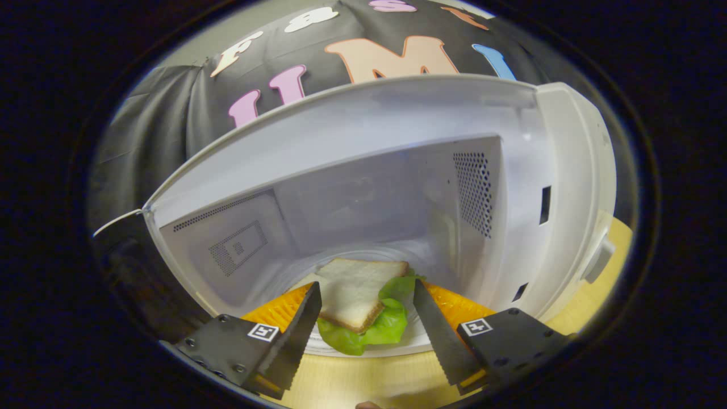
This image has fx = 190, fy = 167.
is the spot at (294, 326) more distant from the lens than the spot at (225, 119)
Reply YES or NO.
NO
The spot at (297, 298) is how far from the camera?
about 0.111 meters
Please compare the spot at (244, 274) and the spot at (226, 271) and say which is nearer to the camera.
the spot at (226, 271)
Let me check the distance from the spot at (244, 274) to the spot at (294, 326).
about 0.173 meters
